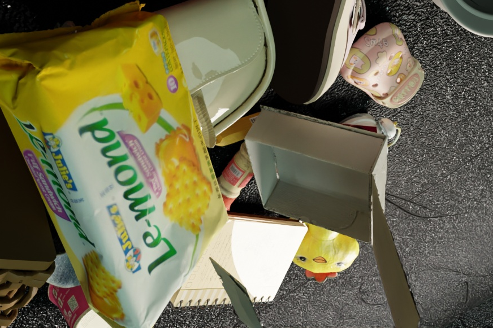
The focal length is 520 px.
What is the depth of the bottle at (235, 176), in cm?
73.7
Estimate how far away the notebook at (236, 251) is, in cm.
83.7
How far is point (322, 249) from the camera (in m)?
0.903
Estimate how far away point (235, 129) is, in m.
0.674
